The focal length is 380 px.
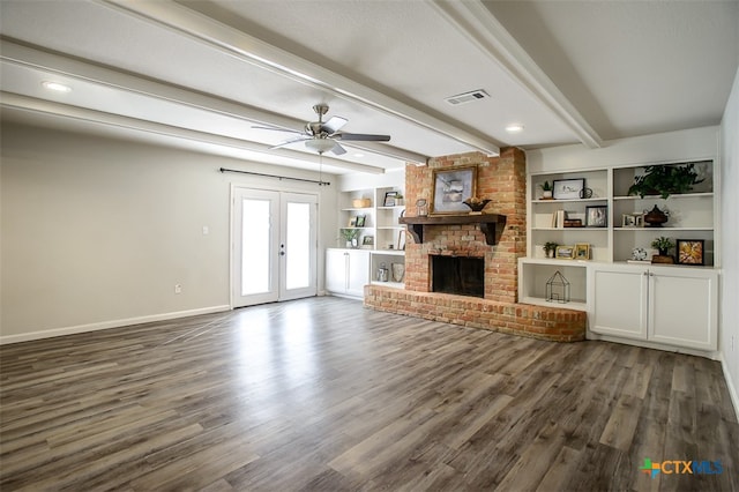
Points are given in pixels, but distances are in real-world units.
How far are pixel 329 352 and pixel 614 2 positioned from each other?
3.63 m

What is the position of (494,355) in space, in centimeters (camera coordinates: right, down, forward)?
(134, 117, 408)

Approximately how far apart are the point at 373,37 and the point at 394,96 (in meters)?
1.01

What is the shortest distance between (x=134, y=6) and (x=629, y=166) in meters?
5.20

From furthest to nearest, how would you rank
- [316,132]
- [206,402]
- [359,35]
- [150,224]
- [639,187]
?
[150,224] > [639,187] > [316,132] > [206,402] > [359,35]

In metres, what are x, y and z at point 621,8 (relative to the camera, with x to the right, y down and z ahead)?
(1.37, -1.29, 2.08)

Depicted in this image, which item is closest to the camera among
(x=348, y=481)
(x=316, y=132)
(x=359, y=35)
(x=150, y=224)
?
(x=348, y=481)

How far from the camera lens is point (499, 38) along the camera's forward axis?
7.26 ft

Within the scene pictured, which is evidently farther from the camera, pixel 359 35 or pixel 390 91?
pixel 390 91

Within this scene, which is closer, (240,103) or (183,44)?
(183,44)

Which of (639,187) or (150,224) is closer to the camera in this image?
(639,187)

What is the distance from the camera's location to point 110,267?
5.06 m

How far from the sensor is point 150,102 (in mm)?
3572

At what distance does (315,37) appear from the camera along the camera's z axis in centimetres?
238

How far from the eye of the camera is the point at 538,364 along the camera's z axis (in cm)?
379

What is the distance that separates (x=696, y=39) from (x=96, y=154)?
6126 mm

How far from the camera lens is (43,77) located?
3.03 m

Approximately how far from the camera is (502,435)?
2445 mm

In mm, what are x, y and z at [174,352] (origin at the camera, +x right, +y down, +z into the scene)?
(-2074, 1138, 4066)

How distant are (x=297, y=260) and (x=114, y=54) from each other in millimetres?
5029

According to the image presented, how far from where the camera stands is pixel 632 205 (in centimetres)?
486

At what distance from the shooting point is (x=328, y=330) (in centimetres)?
502

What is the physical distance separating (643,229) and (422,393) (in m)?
3.50
